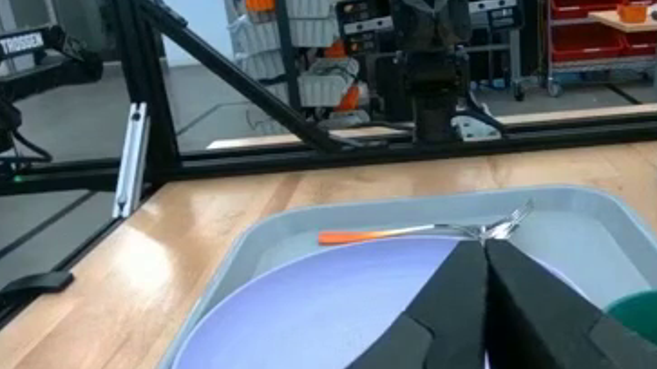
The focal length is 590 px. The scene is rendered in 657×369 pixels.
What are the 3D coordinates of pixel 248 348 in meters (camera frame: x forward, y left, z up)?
(0.393, 0.049, -0.105)

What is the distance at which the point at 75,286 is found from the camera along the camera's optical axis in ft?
1.813

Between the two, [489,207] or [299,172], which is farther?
[299,172]

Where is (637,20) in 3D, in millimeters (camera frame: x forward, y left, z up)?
(2328, -1325, 704)

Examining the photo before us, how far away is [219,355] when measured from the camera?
38.3cm

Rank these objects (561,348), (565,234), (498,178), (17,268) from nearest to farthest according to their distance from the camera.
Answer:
(561,348) < (565,234) < (498,178) < (17,268)

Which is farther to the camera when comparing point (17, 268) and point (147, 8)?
point (17, 268)

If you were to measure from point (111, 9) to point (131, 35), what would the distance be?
0.117 ft

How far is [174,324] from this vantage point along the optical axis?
0.463m

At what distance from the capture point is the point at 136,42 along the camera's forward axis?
750 millimetres

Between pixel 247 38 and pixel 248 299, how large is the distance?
8.382 ft

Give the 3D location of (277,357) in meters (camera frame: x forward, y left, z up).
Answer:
(0.390, 0.030, -0.111)

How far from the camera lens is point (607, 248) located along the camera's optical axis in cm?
46.3

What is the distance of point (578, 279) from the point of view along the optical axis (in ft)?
1.402

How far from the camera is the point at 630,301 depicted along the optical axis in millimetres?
221

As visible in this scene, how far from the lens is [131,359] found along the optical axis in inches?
16.96

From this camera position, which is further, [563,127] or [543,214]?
[563,127]

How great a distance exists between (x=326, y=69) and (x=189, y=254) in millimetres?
2605

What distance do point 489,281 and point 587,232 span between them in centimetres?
45.9

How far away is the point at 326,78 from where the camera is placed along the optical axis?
3016mm

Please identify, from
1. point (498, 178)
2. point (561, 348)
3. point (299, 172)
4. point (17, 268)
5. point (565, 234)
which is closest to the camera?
point (561, 348)

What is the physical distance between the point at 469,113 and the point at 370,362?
2.402 feet

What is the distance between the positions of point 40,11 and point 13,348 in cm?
520.5
